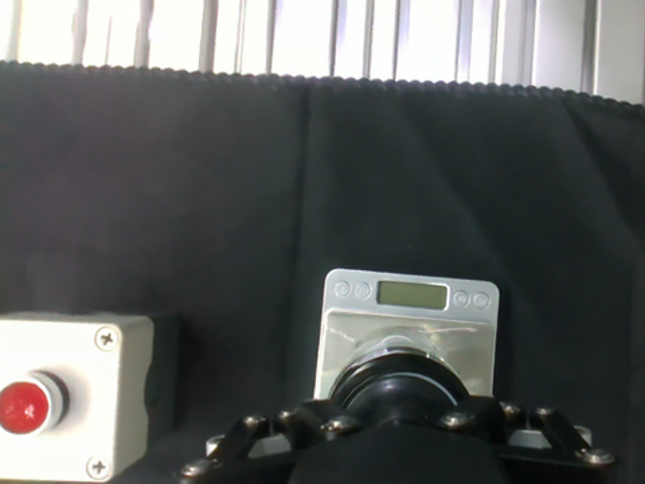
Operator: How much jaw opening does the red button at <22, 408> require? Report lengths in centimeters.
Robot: 2.4 cm
